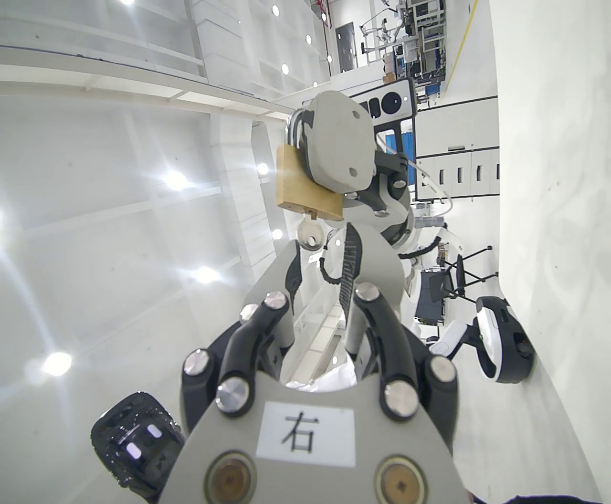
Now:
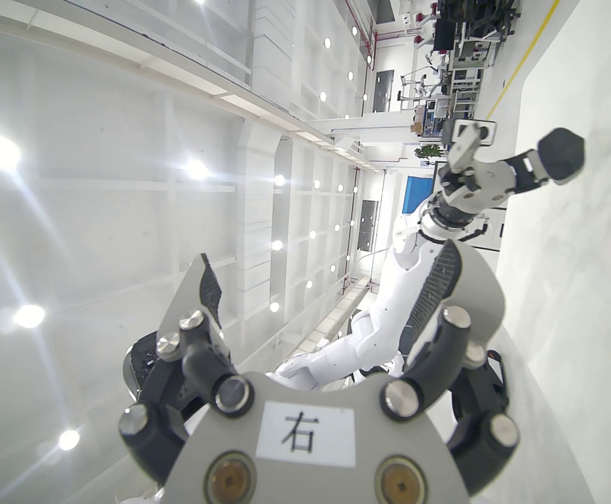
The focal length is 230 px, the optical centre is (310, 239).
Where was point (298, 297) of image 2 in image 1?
[311, 278]
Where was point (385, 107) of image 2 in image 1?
[353, 64]
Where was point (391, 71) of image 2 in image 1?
[350, 24]
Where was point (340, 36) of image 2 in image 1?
[287, 1]
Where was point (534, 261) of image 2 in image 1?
[553, 244]
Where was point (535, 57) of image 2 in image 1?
out of view
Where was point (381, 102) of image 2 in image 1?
[348, 60]
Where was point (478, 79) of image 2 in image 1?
[442, 10]
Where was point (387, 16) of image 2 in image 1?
out of view
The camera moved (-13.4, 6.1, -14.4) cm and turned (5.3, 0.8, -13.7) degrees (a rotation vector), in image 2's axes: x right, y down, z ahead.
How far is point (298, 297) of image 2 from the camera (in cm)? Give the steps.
In image 1: (311, 278)
Lens distortion: small
Without the rotation = (311, 278) rotated by (-5.3, -0.8, 13.7) degrees = (296, 299)
Disparity in x = 296 − 298 = -2 px, too small to triangulate
Depth by eye ≈ 558.3 cm
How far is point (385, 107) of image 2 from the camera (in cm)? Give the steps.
In image 1: (353, 64)
Lens distortion: small
Without the rotation = (353, 64) rotated by (-5.3, -0.8, 13.7) degrees = (382, 109)
Disparity in x = 382 − 385 = -3 px, too small to triangulate
Depth by eye ≈ 644.1 cm
